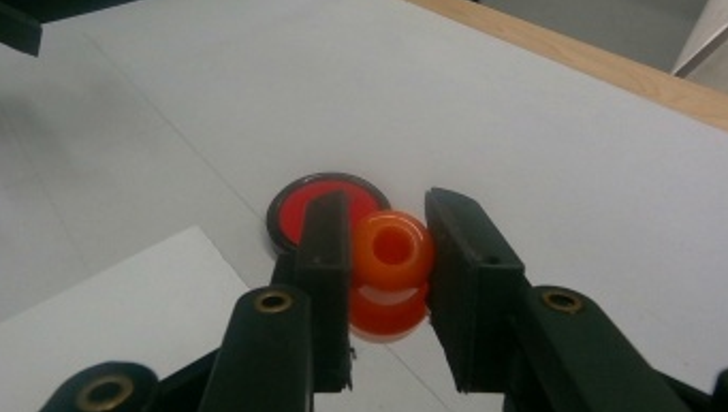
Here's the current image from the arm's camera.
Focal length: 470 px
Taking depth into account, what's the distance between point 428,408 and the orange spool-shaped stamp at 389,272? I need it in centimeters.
roughly 12.6 cm

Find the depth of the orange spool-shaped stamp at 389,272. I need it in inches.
Close to 3.6 in.

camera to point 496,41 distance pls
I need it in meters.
It's about 0.439 m away.

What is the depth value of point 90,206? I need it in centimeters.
Its depth is about 27.5 cm.

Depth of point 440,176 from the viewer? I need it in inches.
11.8 in from the camera.

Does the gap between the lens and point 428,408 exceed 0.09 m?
yes

